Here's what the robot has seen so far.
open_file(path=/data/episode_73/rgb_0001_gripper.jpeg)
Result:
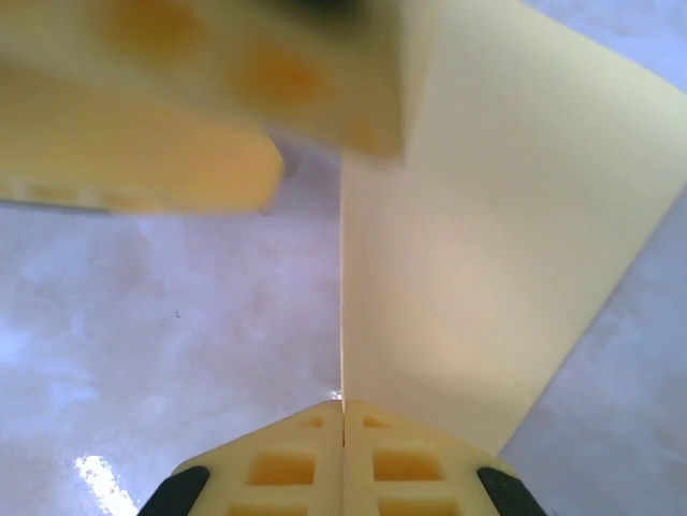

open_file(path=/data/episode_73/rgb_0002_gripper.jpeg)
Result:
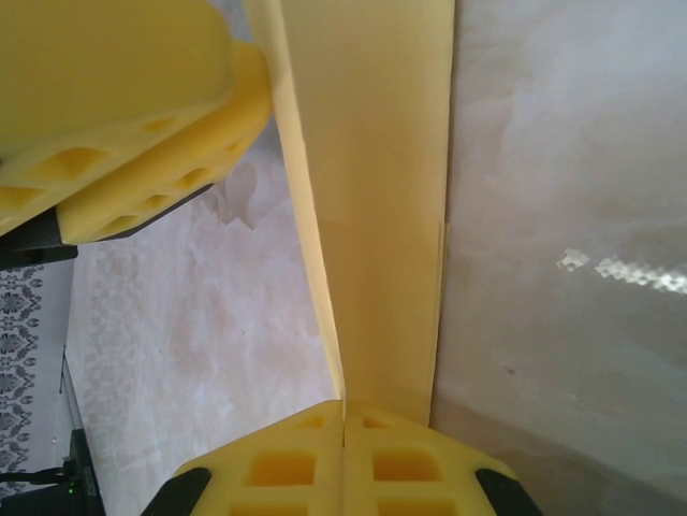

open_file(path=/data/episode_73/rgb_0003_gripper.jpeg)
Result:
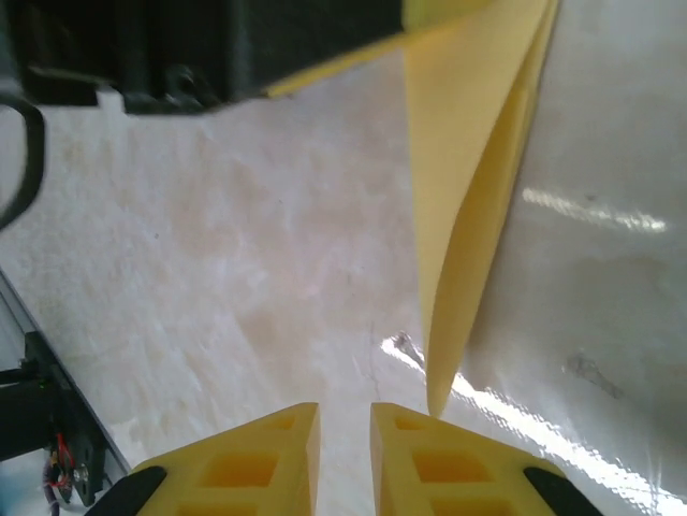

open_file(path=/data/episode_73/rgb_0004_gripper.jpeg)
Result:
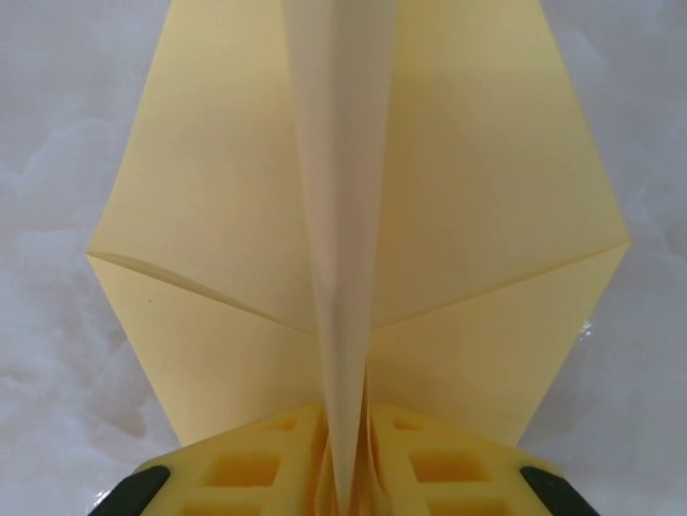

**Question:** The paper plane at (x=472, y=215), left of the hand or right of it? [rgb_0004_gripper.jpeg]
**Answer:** right

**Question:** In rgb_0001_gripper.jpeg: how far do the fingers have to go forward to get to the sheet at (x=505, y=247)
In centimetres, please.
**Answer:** ~5.0 centimeters

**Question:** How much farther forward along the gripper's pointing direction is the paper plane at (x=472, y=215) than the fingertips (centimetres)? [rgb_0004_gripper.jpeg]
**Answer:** ~2.0 centimeters

